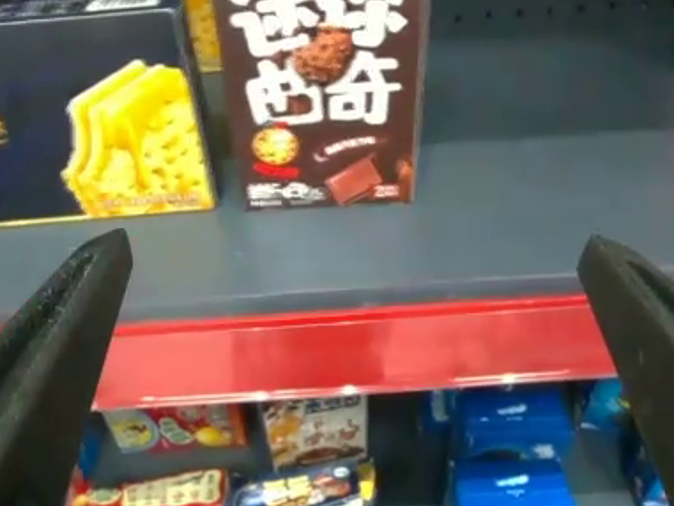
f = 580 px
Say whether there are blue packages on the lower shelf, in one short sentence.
Yes, there are blue packages on the lower shelf.

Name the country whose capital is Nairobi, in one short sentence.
Nairobi is the capital of Kenya.

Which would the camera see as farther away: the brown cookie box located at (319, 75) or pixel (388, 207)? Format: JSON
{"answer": "pixel (388, 207)"}

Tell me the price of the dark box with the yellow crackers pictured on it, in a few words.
Can't tell from the photo.

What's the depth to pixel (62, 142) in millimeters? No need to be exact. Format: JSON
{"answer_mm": 275}

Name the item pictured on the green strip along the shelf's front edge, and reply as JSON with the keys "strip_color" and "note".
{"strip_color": "red", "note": "The strip along the shelf's front edge is red, not green, and no item is pictured on it."}

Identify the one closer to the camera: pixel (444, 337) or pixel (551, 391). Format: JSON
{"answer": "pixel (444, 337)"}

